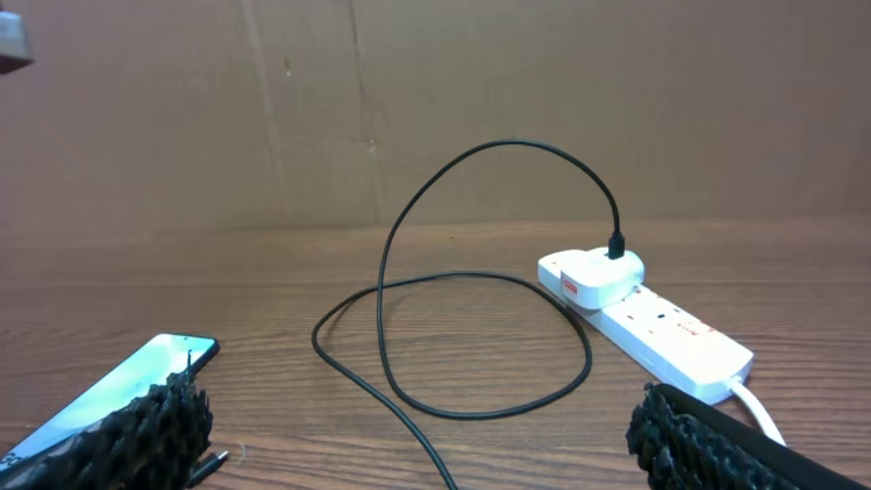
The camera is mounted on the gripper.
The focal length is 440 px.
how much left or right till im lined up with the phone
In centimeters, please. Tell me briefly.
Just about 25.1 cm to the left.

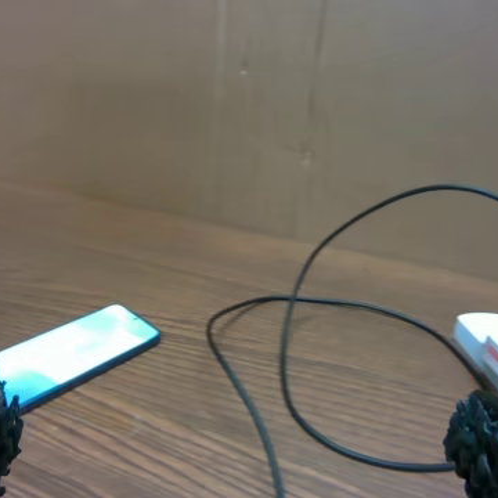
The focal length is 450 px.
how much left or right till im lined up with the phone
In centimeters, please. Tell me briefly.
Just about 15.7 cm to the left.

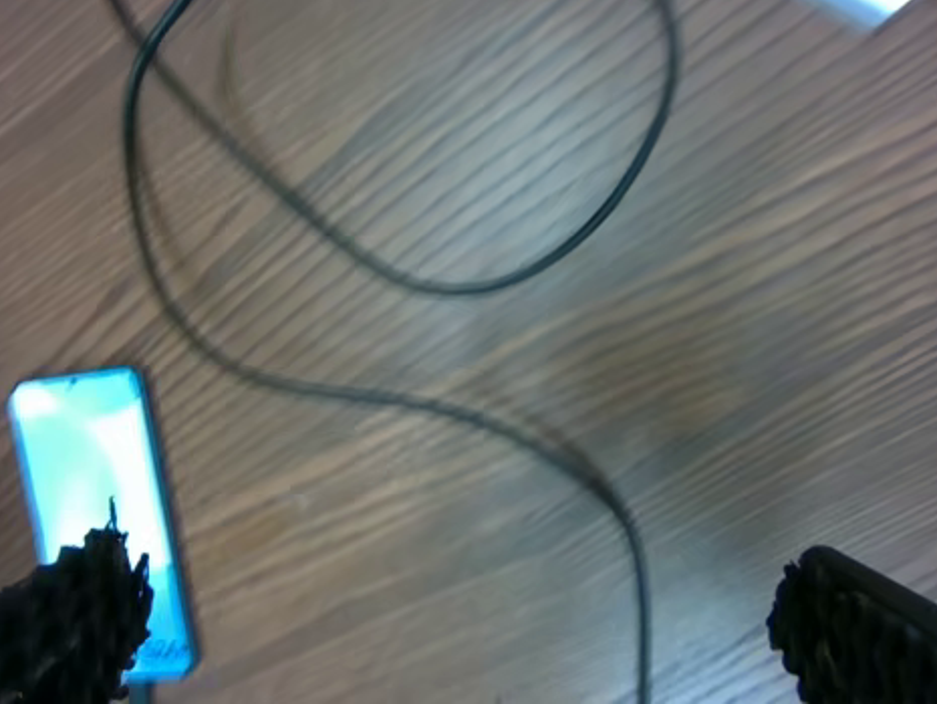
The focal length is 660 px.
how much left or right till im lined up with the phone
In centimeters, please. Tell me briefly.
Just about 19.5 cm to the left.

